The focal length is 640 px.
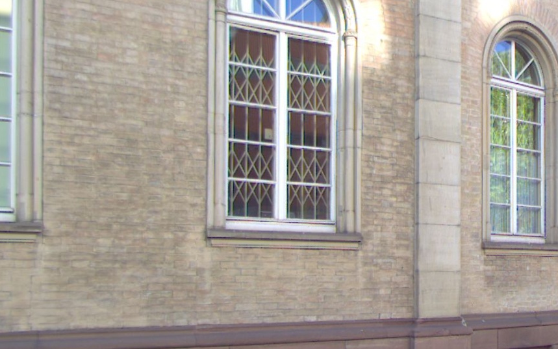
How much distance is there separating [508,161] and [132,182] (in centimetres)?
473

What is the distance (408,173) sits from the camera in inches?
270

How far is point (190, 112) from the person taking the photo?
632cm

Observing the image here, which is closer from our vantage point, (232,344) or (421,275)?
(232,344)

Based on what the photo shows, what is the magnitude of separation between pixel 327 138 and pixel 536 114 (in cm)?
346

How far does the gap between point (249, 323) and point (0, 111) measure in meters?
2.73

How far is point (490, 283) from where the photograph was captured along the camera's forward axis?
7.51m

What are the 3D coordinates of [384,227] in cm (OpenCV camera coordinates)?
(111, 53, 674)

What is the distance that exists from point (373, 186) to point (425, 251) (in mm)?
890

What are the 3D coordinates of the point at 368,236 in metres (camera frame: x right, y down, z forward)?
(0.94, 0.62, 6.70)

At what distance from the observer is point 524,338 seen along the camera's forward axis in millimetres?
7554

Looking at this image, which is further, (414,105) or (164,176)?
(414,105)

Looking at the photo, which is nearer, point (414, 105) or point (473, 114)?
point (414, 105)

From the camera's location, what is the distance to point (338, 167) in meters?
6.74

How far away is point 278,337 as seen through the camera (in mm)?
6185

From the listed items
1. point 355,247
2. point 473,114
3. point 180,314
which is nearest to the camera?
point 180,314

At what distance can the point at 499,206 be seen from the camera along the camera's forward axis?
26.9 ft

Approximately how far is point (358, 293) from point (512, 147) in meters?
3.33

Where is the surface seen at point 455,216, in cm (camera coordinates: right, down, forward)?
(207, 45, 735)

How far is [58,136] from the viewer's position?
5.99m

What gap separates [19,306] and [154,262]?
1.08 meters

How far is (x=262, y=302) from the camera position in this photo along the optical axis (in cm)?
630

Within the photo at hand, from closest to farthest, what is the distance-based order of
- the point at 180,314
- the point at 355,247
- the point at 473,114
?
the point at 180,314 < the point at 355,247 < the point at 473,114
